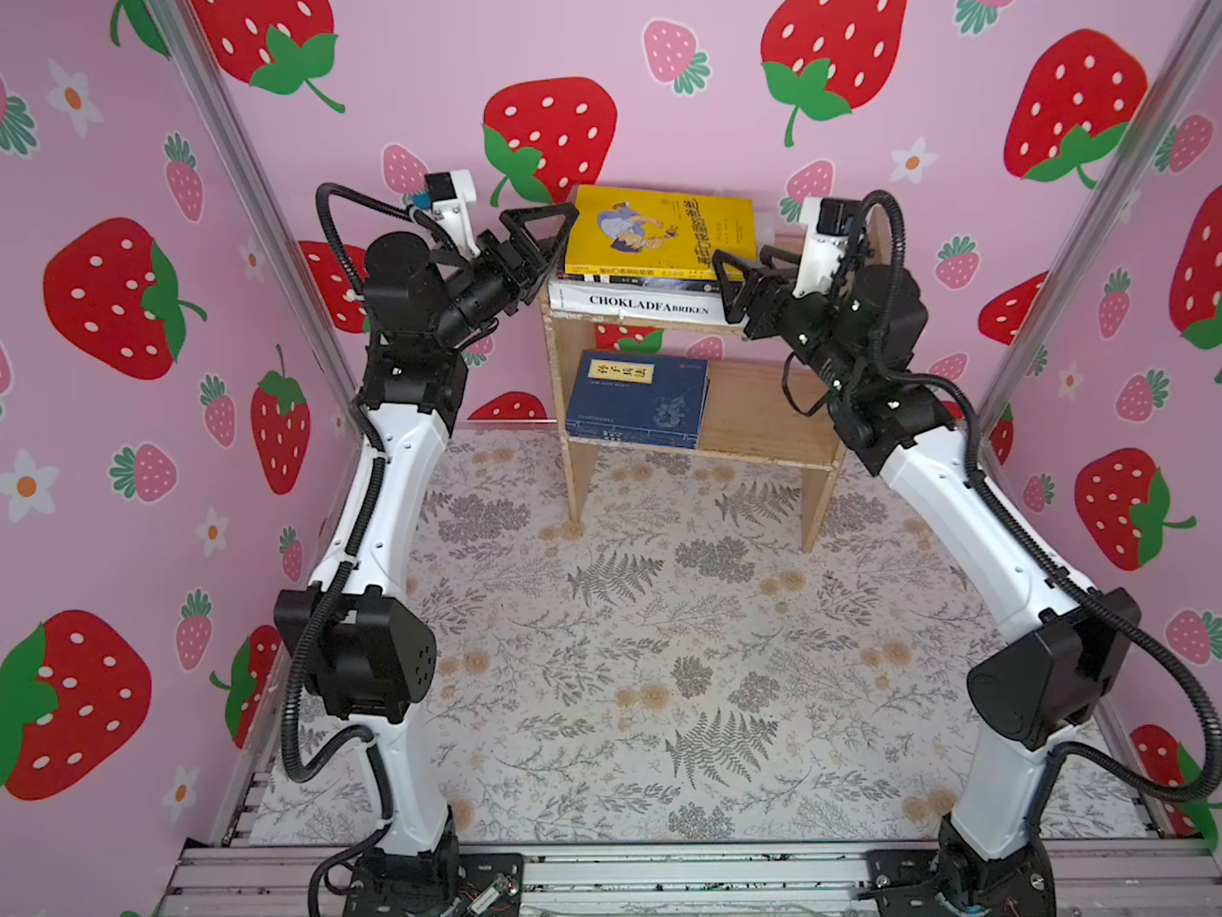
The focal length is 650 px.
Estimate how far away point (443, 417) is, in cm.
60.3
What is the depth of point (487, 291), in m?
0.65
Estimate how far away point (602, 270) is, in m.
0.71
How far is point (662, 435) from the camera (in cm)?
88.8
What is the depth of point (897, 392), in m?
0.59
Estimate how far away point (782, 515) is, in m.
1.11
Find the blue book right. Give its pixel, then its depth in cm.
(651, 400), 91.4 cm
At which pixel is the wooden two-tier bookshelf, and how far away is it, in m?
(761, 420), 0.950 m
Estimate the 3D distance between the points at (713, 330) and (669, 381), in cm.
17.9
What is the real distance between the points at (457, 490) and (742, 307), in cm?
68.7
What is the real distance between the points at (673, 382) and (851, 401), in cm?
37.1
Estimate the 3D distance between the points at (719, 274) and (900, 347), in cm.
21.1
